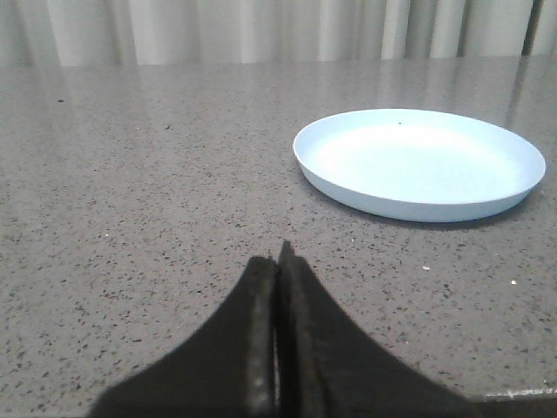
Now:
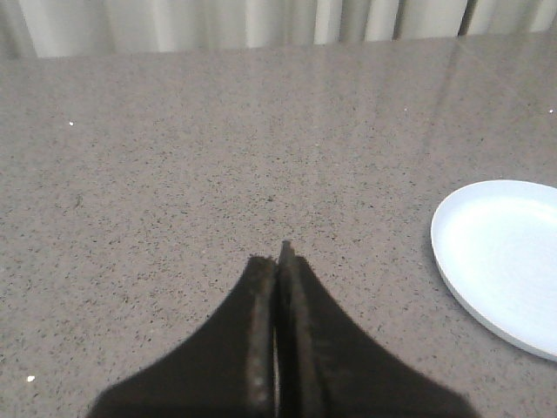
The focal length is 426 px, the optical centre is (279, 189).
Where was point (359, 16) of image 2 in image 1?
[424, 35]
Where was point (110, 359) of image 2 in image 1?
[194, 203]
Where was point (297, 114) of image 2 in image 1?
[368, 89]
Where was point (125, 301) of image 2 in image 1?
[209, 175]
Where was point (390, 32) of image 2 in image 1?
[454, 50]
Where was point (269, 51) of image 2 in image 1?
[339, 61]
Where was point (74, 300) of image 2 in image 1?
[162, 172]
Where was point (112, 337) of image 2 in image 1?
[197, 192]
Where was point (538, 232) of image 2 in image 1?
out of view
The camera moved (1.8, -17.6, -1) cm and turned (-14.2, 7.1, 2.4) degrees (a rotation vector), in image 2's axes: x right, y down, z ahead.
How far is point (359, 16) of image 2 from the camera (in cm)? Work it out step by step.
Match in image 1: (424, 35)
Lens distortion: small
Without the rotation = (424, 35) rotated by (14.2, -7.1, -2.4) degrees = (373, -96)
Shift in y = -96 - 16 = -112 px
Pixels from centre = -96 - 189 = -285 px
Depth = (focal length * move down - pixels from centre * move ahead) / shift = (426 * (-17.6) - (-285) * (-1)) / (-112) = (-7497.6 - 285) / (-112) = -7782.6 / (-112) = 69.5 cm
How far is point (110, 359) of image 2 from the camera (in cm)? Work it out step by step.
Match in image 1: (194, 203)
Lens distortion: small
Without the rotation = (194, 203) rotated by (14.2, -7.1, -2.4) degrees = (133, 99)
Shift in y = 99 - 359 = -260 px
Pixels from centre = 99 - 189 = -90 px
Depth = (focal length * move down - pixels from centre * move ahead) / shift = (426 * (-17.6) - (-90) * (-1)) / (-260) = (-7497.6 - 90) / (-260) = -7587.6 / (-260) = 29.2 cm
